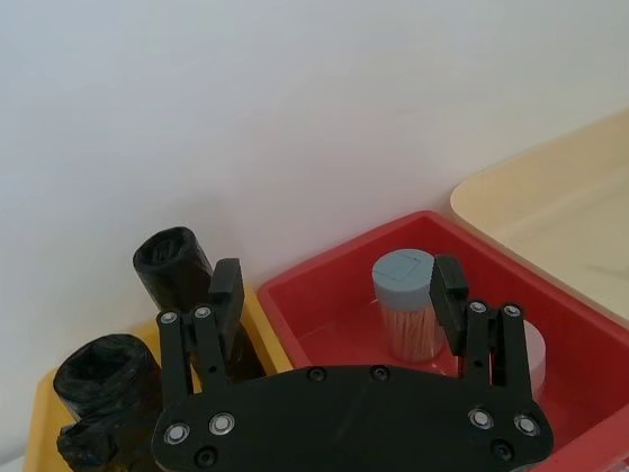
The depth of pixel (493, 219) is 46 cm.
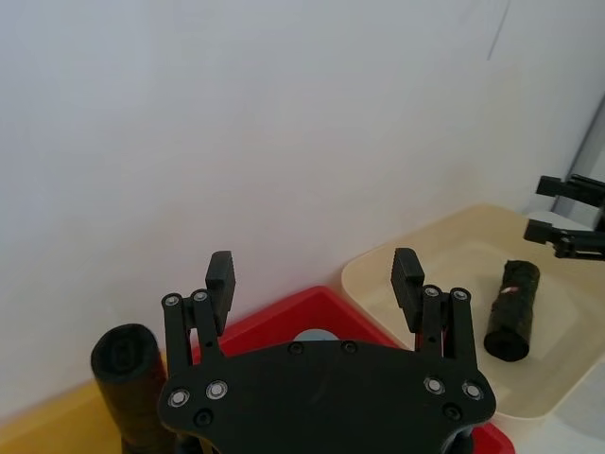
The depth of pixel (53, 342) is 27 cm.
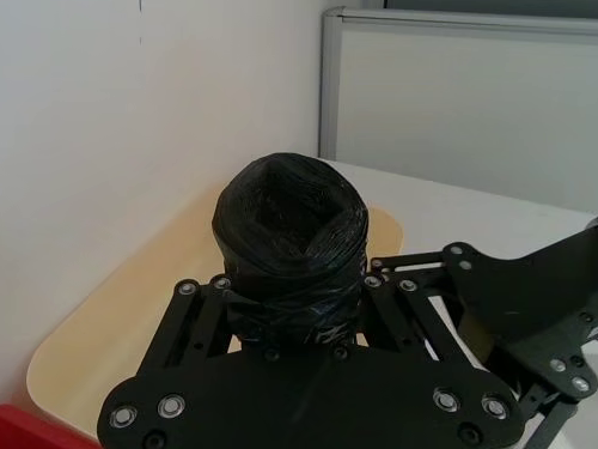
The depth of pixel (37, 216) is 36 cm.
